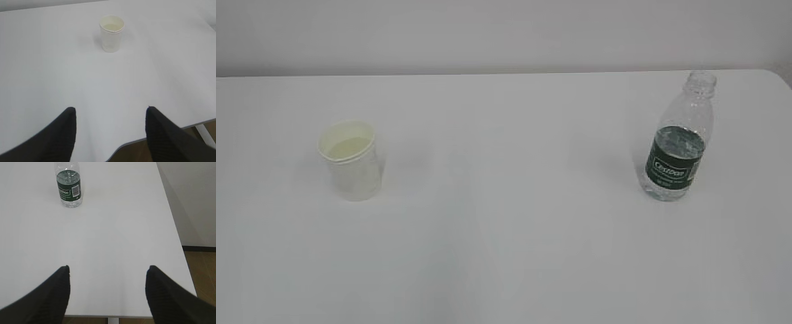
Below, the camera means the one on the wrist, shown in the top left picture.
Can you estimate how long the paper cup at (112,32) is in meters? around 0.105 meters
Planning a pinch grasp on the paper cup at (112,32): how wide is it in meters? around 0.057 meters
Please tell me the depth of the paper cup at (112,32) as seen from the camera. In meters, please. around 0.437 meters
